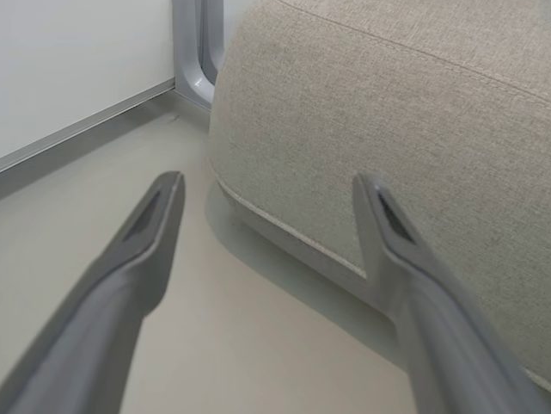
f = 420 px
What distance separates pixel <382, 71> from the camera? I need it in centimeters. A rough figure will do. 31 cm
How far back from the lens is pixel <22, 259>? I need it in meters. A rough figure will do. 0.50 m
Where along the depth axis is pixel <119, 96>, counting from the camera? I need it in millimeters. 608 mm
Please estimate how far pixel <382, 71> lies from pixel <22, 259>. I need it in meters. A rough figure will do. 0.46 m
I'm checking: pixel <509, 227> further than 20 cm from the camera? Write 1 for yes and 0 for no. 1
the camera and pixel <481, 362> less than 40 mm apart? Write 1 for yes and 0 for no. 0
